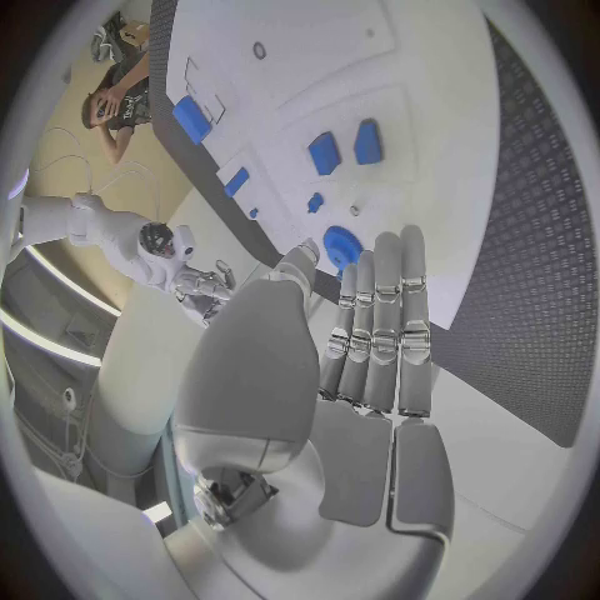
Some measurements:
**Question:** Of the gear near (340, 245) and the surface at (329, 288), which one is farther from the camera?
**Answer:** surface at (329, 288)

